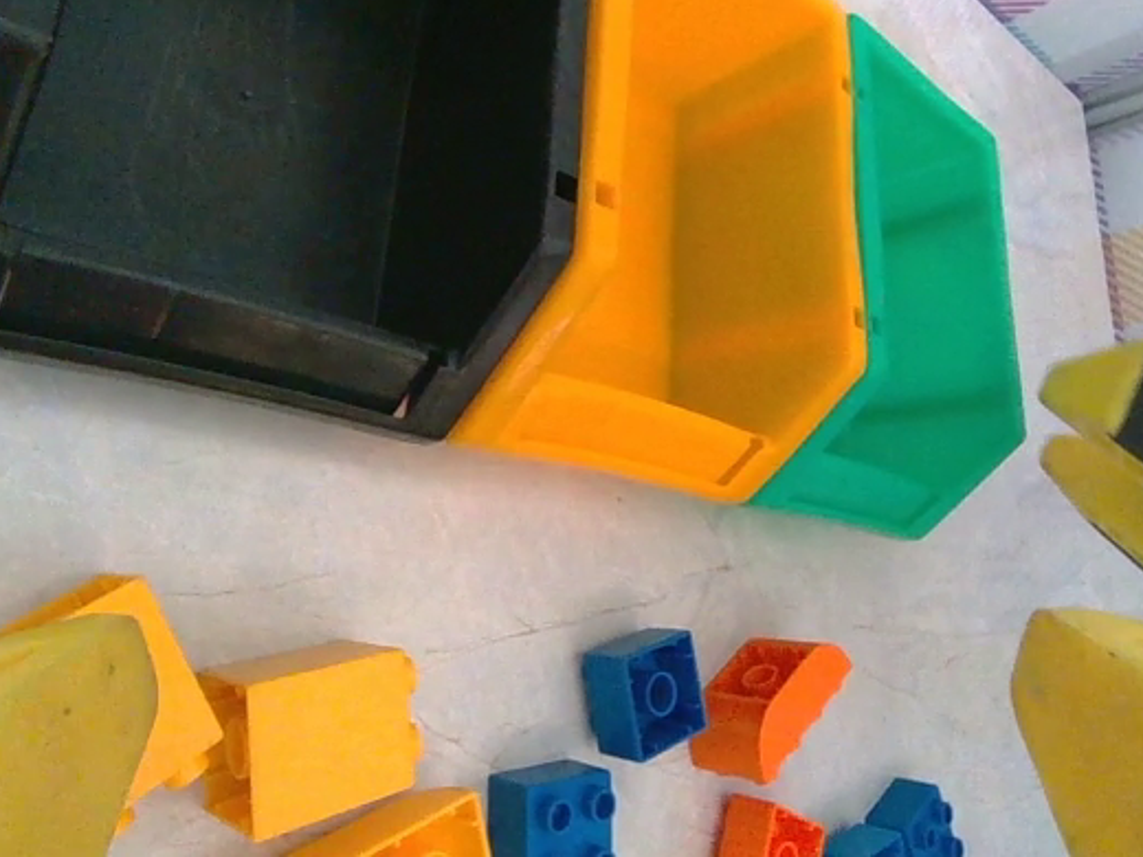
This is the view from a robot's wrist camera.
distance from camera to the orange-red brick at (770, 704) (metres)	0.29
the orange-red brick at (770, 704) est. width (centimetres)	4
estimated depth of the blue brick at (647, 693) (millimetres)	266
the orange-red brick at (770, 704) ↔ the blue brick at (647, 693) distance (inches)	2
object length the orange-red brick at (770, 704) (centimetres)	6
